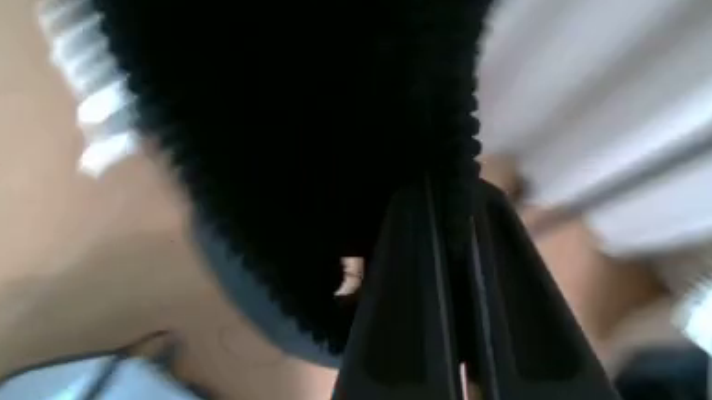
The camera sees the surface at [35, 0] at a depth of 45.0 inches.
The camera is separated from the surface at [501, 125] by 49.0 inches.
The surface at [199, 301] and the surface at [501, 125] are 27.7 inches apart.
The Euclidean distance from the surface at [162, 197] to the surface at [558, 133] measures 30.0 inches.
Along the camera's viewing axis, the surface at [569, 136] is 43.9 inches out.
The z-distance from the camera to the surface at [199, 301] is 43.4 inches.
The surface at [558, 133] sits 44.5 inches from the camera.
